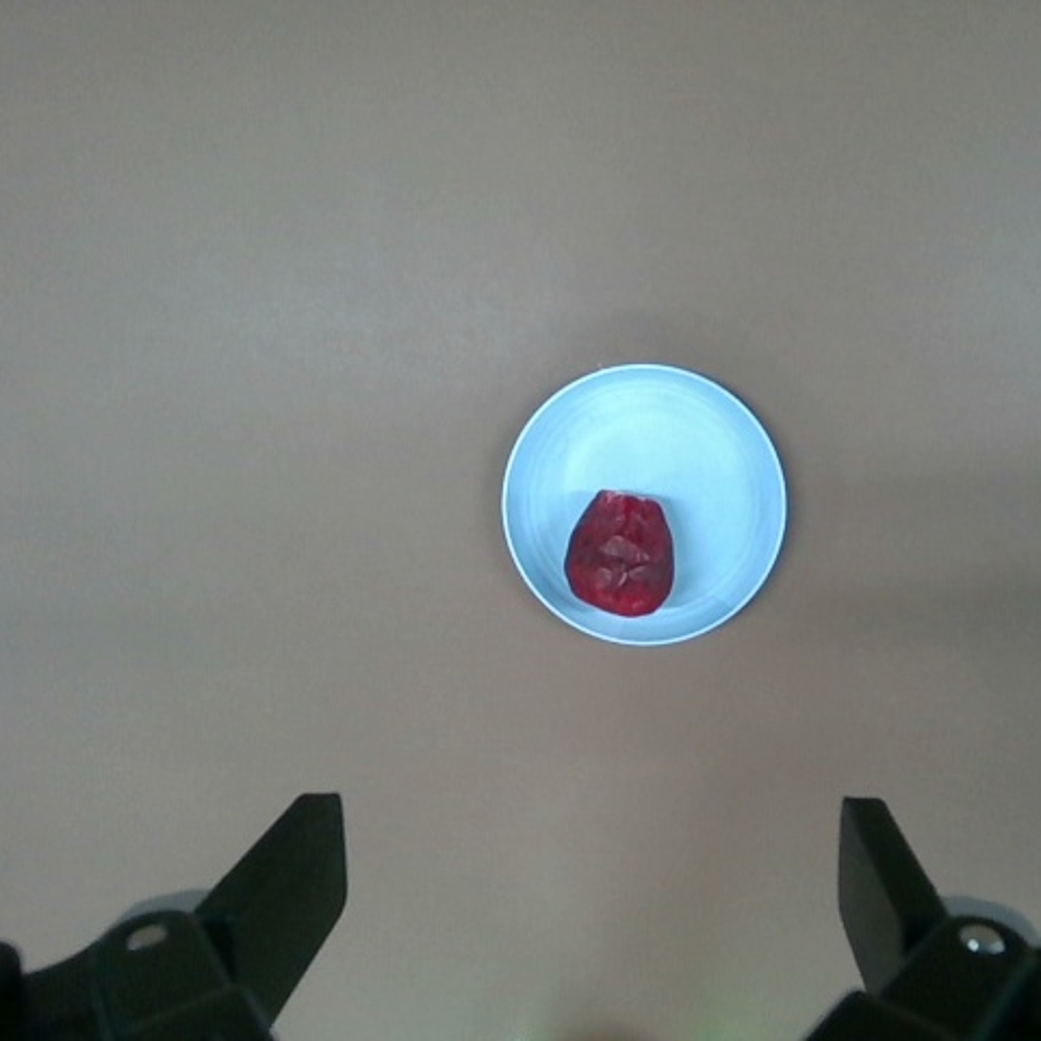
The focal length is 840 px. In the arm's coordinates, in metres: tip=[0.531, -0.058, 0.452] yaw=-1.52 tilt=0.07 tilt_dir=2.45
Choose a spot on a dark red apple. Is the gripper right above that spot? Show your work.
Dark red apple: pixel (621, 562)
Spot straight below the gripper: (656, 542)
Offset right in the picture: about -0.023 m
Offset up in the picture: about -0.013 m
Picture right, in the arm's axes = (cos(yaw), sin(yaw)) = (cos(-1.52), sin(-1.52)) = (0.051, -0.999)
Picture up, in the arm's axes = (-sin(yaw), cos(yaw)) = (0.999, 0.051)
Move = offset right * picture right + offset up * picture up = -0.023 * (0.051, -0.999) + (-0.013) * (0.999, 0.051) = (-0.014, 0.022) m
Goal = tip + move = (0.531, -0.058) + (-0.014, 0.022) = (0.517, -0.036) m
Length of the move = sqrt((-0.014)^2 + 0.022^2) = 0.026 m
Lined up (within 0.02 m)? 0.026 >= 0.02, so no
